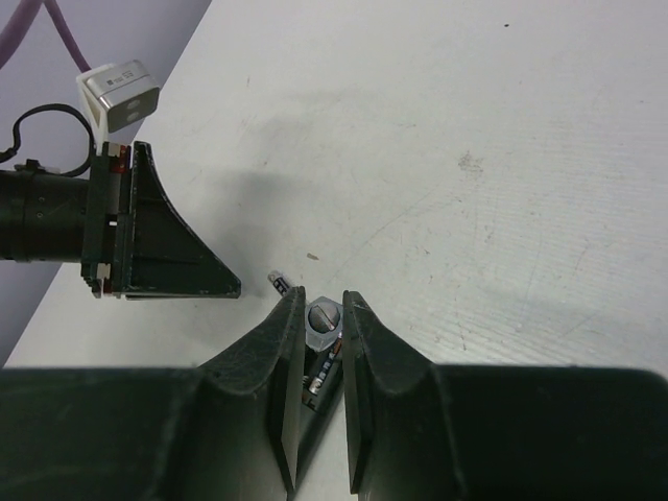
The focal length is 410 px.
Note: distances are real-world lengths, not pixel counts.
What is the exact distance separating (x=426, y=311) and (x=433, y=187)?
8.6cm

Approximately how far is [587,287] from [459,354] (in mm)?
73

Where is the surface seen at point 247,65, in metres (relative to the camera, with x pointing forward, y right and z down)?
(0.477, -0.098, -0.214)

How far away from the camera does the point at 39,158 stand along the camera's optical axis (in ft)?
1.78

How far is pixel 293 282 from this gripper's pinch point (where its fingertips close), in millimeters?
164

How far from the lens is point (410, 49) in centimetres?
34.1

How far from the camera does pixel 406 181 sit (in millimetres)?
291

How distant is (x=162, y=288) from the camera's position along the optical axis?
267 millimetres

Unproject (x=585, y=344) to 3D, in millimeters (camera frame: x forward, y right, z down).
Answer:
(197, 123, 46)

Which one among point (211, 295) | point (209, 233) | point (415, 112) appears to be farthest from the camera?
point (209, 233)

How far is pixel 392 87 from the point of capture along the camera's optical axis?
0.34 meters

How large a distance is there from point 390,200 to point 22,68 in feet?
1.71

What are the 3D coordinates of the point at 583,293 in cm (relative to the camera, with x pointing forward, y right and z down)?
(20.5, 12.7, 2.3)

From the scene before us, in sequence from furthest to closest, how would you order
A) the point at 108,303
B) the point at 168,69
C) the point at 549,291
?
the point at 168,69 → the point at 108,303 → the point at 549,291

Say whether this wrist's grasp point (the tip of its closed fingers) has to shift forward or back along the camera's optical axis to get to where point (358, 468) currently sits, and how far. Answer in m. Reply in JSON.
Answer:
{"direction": "back", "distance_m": 0.075}

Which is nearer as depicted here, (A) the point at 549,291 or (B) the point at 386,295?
(A) the point at 549,291

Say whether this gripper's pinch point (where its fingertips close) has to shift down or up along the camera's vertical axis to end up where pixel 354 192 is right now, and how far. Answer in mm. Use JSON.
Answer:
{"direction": "up", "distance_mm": 62}

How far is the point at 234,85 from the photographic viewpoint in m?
0.47

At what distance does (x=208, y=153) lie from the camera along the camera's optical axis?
17.63 inches

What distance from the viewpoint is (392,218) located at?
28.5 cm

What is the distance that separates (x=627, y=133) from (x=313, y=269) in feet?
0.69

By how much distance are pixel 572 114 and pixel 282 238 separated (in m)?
0.22

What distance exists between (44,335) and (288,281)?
1.204 feet

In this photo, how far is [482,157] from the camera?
0.875ft

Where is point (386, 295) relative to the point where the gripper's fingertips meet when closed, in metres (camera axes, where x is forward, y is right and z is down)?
(0.115, 0.038, 0.011)

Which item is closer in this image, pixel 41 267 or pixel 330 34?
pixel 330 34

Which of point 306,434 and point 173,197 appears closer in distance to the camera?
point 306,434
